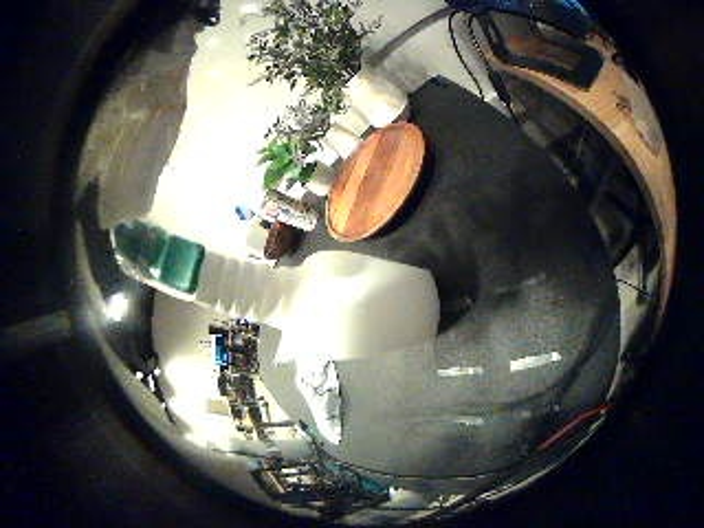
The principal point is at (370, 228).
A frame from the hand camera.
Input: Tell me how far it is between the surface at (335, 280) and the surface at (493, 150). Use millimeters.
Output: 242 millimeters.
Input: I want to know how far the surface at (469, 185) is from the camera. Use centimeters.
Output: 19.5 centimeters.
